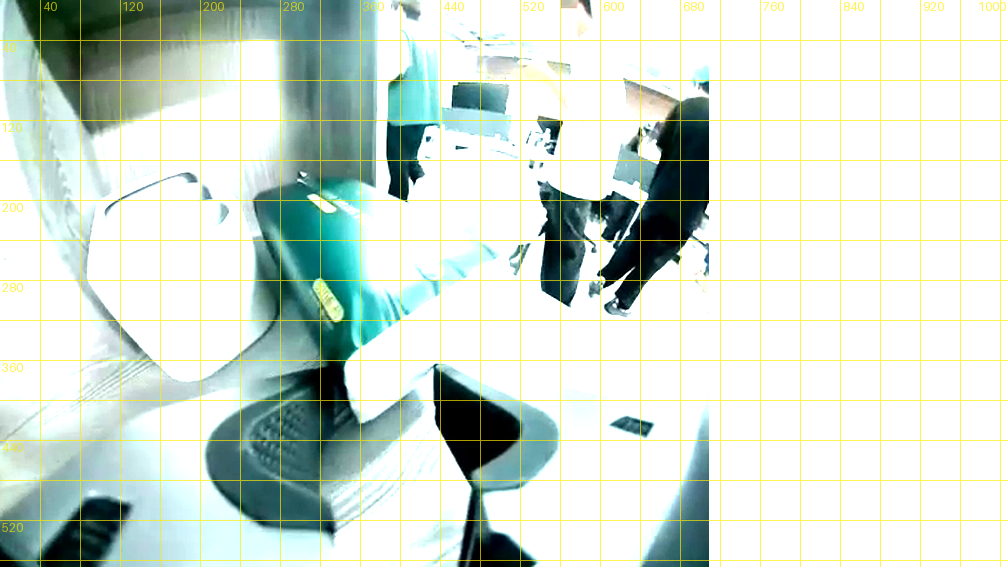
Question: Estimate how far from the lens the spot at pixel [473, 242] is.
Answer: about 89 millimeters

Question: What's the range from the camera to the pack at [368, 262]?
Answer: about 87 millimeters

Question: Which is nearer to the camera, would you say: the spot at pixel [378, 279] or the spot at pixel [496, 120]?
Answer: the spot at pixel [378, 279]

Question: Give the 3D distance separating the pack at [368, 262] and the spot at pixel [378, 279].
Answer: about 10 millimeters

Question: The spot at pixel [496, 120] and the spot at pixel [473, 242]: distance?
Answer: about 2210 millimeters

